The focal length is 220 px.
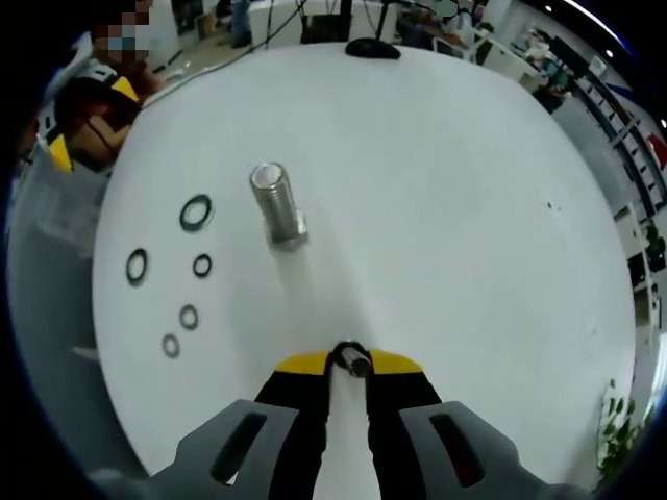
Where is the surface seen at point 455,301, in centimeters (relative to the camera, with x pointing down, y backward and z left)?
(3.6, -15.2, -8.9)

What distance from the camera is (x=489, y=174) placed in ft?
0.67

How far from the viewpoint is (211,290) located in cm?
14.1

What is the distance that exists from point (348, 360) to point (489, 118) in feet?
1.33

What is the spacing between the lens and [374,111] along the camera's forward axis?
21.8cm

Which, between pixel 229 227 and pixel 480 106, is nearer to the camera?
pixel 229 227

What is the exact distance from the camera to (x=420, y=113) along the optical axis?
0.23m

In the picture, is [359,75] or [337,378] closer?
[337,378]

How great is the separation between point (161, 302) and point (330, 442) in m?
0.17

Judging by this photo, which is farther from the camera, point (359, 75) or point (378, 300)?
point (359, 75)

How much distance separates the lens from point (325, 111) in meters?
0.21

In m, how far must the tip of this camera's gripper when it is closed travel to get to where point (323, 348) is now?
0.02

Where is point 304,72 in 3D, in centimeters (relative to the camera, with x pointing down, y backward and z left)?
(-27.7, -24.7, 5.5)

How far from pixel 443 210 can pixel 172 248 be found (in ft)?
0.78

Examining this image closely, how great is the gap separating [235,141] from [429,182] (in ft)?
0.66

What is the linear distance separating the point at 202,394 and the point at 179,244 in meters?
0.12

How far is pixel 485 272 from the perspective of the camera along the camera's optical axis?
162mm

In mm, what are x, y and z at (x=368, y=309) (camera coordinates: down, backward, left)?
(37, -146, -19)

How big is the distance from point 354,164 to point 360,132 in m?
0.05

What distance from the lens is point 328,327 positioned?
0.459 feet

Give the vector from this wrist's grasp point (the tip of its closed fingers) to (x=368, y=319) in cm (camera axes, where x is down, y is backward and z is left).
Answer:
(-1.8, -1.8, -1.4)

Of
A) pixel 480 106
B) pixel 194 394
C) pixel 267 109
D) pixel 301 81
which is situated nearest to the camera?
pixel 194 394

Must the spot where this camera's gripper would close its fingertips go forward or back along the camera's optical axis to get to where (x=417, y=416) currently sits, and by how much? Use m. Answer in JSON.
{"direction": "back", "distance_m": 0.074}

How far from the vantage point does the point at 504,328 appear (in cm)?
14.6

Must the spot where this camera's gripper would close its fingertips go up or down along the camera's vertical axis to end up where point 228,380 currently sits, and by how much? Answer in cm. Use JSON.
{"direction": "down", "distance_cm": 2.6}

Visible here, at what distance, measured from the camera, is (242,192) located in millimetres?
169

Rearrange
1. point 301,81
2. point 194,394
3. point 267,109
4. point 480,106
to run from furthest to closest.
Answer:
point 480,106 > point 301,81 > point 267,109 > point 194,394
